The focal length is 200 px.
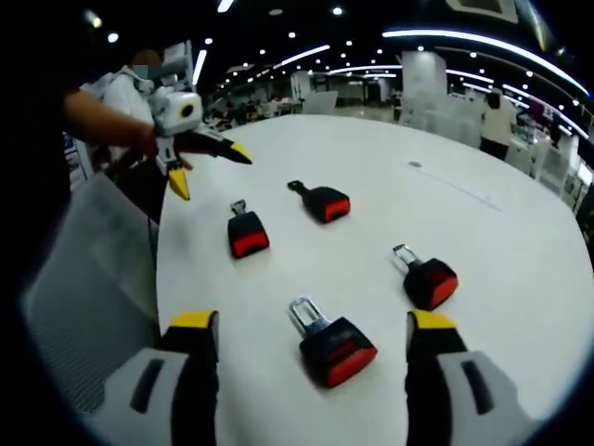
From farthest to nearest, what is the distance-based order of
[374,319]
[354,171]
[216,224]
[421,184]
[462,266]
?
[354,171] > [421,184] > [216,224] > [462,266] > [374,319]

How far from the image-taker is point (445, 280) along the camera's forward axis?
0.146 m

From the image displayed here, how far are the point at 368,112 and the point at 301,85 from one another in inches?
88.37

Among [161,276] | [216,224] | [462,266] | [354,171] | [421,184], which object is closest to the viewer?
[462,266]

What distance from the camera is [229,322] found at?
17.3cm

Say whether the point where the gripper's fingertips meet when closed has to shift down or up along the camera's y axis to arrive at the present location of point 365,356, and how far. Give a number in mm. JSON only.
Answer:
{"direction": "down", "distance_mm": 31}

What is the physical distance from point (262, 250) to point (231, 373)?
0.159 metres

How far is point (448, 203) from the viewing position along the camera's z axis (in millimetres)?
292

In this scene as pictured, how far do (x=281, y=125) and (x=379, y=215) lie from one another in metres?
1.048

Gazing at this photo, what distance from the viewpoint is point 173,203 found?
1.366 ft

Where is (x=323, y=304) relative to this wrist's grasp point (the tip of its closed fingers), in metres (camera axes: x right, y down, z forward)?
(0.015, 0.014, 0.057)

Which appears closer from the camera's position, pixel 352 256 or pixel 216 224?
pixel 352 256

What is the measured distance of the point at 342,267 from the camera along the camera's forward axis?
21.7cm

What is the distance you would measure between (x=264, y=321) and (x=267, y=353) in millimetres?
34

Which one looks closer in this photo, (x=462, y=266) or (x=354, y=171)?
(x=462, y=266)

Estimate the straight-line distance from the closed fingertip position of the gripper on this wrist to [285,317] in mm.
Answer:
60

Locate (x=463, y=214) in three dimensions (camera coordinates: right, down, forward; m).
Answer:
(0.283, -0.024, 0.261)

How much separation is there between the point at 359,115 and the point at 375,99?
2.525 feet

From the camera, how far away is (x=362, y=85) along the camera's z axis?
455.5cm

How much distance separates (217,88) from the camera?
14.788ft

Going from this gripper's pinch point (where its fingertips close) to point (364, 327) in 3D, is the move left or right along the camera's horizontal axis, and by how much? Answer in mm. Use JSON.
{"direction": "right", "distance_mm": 51}

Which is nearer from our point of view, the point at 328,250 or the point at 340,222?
the point at 328,250

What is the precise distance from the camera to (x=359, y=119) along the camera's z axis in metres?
1.081

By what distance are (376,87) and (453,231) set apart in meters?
6.103

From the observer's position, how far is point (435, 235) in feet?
0.766

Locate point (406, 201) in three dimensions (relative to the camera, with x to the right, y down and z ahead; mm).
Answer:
(180, -46, 307)

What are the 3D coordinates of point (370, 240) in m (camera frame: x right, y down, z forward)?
(0.087, 0.016, 0.245)
